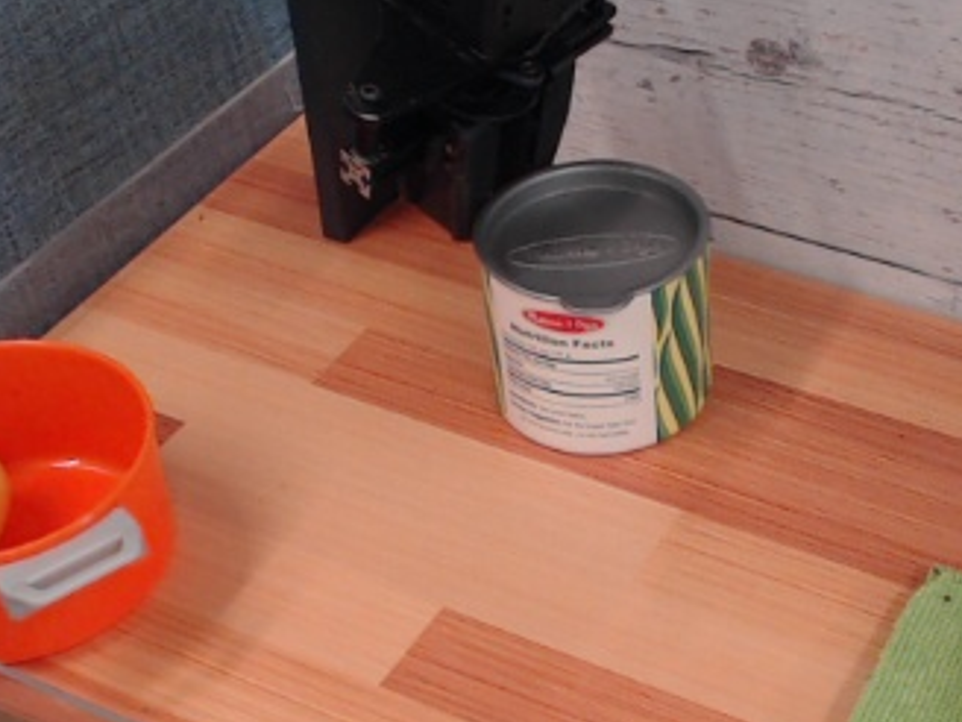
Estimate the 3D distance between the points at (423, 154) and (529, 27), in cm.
4.4
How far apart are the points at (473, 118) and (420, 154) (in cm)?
1.7
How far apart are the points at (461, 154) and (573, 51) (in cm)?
4.8
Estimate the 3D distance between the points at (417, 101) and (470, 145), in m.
0.026
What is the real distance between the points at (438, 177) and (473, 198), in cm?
1.4
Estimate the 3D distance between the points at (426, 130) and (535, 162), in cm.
5.4
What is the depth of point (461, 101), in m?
0.480
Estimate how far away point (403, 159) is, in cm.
47.6
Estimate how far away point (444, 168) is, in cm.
48.9
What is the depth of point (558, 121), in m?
0.515
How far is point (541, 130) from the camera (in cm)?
51.5
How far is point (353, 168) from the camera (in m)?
0.473
